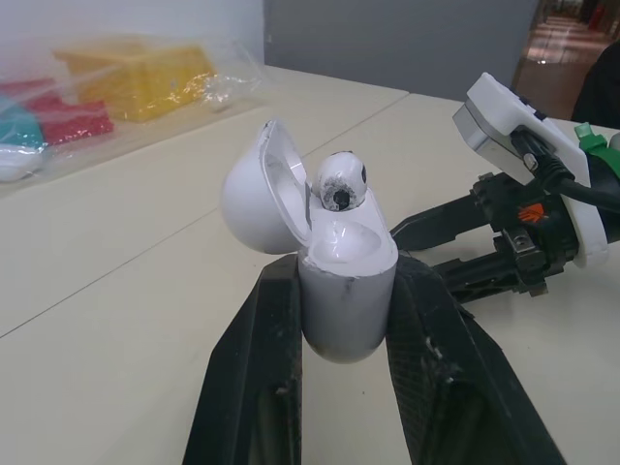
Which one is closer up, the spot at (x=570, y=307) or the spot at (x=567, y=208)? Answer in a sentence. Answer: The spot at (x=567, y=208) is closest.
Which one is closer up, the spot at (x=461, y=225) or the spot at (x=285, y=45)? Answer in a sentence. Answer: The spot at (x=461, y=225) is closest.
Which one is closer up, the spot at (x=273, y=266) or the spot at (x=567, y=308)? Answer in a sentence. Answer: The spot at (x=273, y=266) is closest.
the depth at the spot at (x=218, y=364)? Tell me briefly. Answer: Estimated at 2.5 inches.
